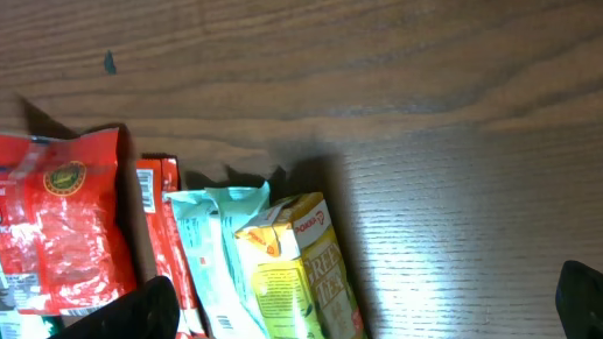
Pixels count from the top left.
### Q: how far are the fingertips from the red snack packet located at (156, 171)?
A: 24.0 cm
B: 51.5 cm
A: 24.0 cm

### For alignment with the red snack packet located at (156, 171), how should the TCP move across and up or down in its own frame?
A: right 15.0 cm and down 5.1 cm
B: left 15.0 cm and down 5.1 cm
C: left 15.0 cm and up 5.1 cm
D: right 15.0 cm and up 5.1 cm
B: left 15.0 cm and down 5.1 cm

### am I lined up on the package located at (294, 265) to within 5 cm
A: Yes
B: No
B: No

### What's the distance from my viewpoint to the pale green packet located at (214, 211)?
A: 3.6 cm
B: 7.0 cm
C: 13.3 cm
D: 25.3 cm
D: 25.3 cm

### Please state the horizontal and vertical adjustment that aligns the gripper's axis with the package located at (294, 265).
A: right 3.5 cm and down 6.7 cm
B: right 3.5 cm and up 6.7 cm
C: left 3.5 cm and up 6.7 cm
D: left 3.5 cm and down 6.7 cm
D: left 3.5 cm and down 6.7 cm

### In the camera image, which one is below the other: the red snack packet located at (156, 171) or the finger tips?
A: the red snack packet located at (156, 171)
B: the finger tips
B: the finger tips

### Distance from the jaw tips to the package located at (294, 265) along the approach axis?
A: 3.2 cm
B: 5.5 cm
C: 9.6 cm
C: 9.6 cm

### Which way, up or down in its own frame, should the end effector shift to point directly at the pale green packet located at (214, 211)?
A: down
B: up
A: down

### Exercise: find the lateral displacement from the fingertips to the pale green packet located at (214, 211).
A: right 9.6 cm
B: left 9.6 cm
B: left 9.6 cm

